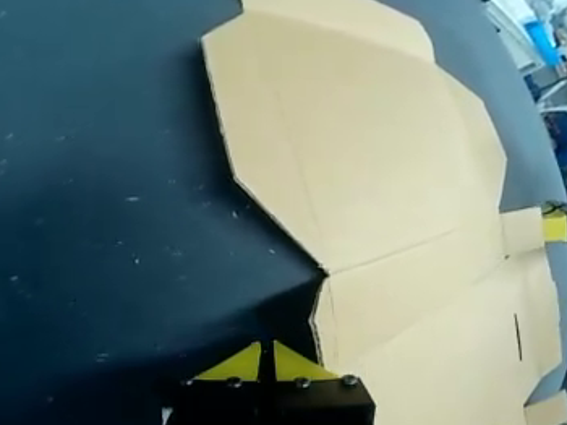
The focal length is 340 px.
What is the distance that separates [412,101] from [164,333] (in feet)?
0.679

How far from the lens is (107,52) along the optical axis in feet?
0.377

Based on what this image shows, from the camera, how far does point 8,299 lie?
0.077 m

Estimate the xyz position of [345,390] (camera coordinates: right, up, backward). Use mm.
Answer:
(16, -43, -74)

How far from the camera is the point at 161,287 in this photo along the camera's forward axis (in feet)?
0.343

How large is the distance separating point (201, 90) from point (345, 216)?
83 mm

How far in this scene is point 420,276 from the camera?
17.1cm

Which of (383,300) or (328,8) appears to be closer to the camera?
(383,300)

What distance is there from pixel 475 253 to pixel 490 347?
0.232ft

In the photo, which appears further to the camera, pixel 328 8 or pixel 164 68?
pixel 328 8

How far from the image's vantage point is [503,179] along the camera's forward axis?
0.827 ft

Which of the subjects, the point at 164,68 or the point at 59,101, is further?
the point at 164,68

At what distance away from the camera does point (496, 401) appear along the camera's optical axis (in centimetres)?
19.3

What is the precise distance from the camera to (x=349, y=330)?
13.7 cm

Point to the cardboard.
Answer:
(381,166)

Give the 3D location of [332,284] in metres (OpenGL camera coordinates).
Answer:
(0.020, -0.030, -0.137)

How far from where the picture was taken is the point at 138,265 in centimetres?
10.3

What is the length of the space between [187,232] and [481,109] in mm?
285
